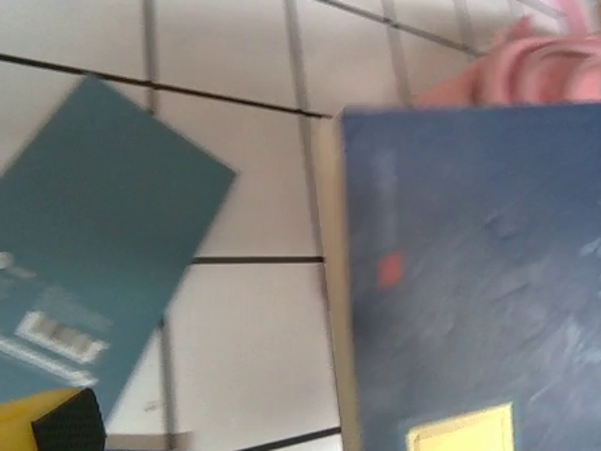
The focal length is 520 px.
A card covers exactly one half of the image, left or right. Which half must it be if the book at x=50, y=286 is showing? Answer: right
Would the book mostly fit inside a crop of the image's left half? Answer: yes
